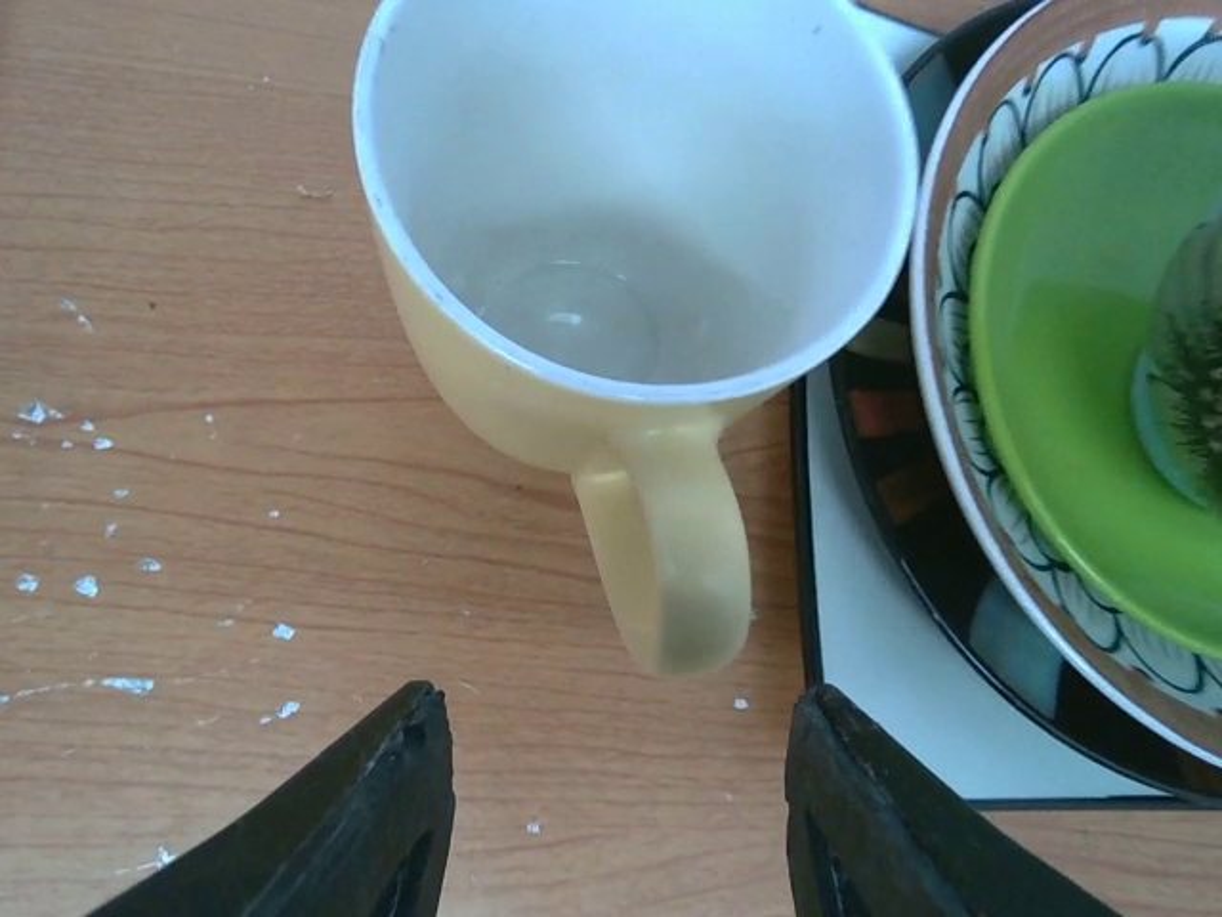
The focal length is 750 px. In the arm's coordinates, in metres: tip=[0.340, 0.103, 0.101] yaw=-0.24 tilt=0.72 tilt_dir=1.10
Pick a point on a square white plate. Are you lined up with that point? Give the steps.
Square white plate: at (860, 631)
Where the gripper would land if lowered straight down: (551, 665)
Gap right in the picture ~ 0.073 m
Gap up in the picture ~ 0.008 m
Picture right, in the arm's axes = (cos(yaw), sin(yaw)) = (cos(-0.24), sin(-0.24)) = (0.971, -0.238)
Picture up, in the arm's axes = (-sin(yaw), cos(yaw)) = (0.238, 0.971)
Move = gap right * picture right + gap up * picture up = 0.073 * (0.971, -0.238) + 0.008 * (0.238, 0.971) = (0.073, -0.010) m
Goal = tip + move = (0.340, 0.103) + (0.073, -0.010) = (0.413, 0.093) m
Distance to move = sqrt(0.073**2 + (-0.010)**2) = 0.074 m
Lined up (within 0.02 m)? 0.074 >= 0.02, so no
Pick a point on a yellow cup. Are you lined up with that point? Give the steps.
Yellow cup: at (631, 249)
Where the gripper would land if lowered straight down: (551, 665)
Gap right in the picture ~ 0.017 m
Gap up in the picture ~ 0.102 m
Picture right, in the arm's axes = (cos(yaw), sin(yaw)) = (cos(-0.24), sin(-0.24)) = (0.971, -0.238)
Picture up, in the arm's axes = (-sin(yaw), cos(yaw)) = (0.238, 0.971)
Move = gap right * picture right + gap up * picture up = 0.017 * (0.971, -0.238) + 0.102 * (0.238, 0.971) = (0.041, 0.095) m
Goal = tip + move = (0.340, 0.103) + (0.041, 0.095) = (0.381, 0.198) m
Distance to move = sqrt(0.041**2 + 0.095**2) = 0.103 m
Lined up (within 0.02 m)? 0.103 >= 0.02, so no
